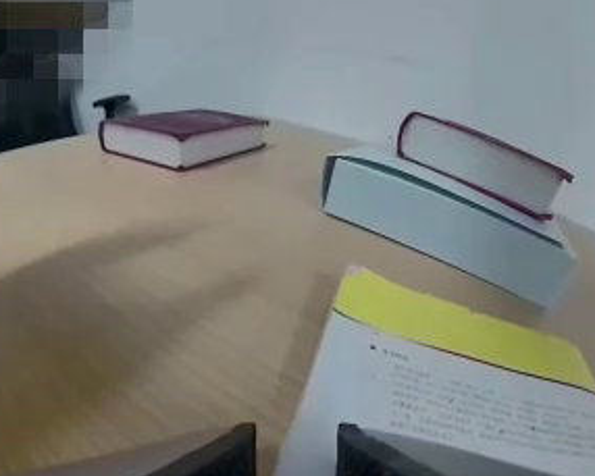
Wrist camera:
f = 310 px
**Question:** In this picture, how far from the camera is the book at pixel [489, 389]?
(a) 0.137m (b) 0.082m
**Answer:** a

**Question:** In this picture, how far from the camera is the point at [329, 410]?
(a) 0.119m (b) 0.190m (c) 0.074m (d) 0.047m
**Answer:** a

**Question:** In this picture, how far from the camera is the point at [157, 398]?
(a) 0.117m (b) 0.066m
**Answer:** a

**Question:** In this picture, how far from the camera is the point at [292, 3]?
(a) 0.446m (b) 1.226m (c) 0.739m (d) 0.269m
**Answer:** c

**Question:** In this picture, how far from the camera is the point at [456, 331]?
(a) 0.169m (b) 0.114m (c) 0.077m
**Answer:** a

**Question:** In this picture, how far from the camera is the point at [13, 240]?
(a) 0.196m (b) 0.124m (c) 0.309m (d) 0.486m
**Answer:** a

